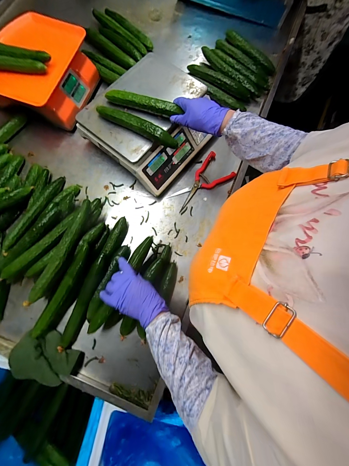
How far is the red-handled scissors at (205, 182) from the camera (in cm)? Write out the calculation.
Edge pixels: (213, 151), (180, 214)
Real size across the line of sight ≈ 22.6 cm
Size in the image = sqrt((213 - 180)^2 + (214 - 151)^2) = 71 px
Focal length ≈ 190 px
Distance from the camera = focal length * real size / size in the image = 190 * 22.6 / 71 = 60.5 cm
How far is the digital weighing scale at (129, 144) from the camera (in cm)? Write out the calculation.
Edge pixels: (188, 74), (113, 159)
Real size across the line of sight ≈ 34.6 cm
Size in the image = sqrt((188 - 113)^2 + (159 - 74)^2) = 113 px
Distance from the camera = focal length * real size / size in the image = 190 * 34.6 / 113 = 58.2 cm
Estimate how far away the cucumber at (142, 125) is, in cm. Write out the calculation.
Edge pixels: (97, 107), (178, 144)
Real size across the line of sight ≈ 22.9 cm
Size in the image = sqrt((178 - 97)^2 + (144 - 107)^2) = 89 px
Distance from the camera = focal length * real size / size in the image = 190 * 22.9 / 89 = 48.9 cm
